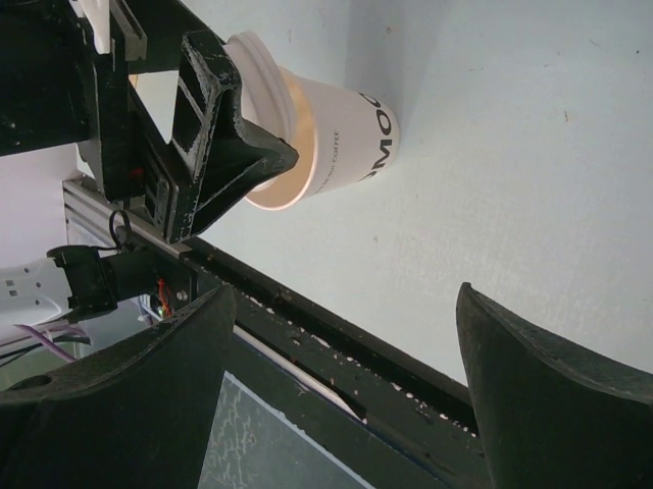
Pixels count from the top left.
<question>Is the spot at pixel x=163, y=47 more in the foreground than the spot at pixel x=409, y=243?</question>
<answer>Yes</answer>
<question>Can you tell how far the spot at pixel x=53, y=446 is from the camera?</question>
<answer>59 millimeters</answer>
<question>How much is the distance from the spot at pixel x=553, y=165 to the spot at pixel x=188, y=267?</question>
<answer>443 millimeters</answer>
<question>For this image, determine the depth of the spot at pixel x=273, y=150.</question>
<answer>222 millimeters</answer>
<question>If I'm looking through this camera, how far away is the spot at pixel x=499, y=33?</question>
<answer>274 millimeters</answer>
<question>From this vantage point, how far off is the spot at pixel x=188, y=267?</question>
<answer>567 millimeters</answer>
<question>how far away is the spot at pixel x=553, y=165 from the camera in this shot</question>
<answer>268 millimeters</answer>
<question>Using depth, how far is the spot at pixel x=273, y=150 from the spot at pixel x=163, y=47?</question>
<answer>84 millimeters</answer>
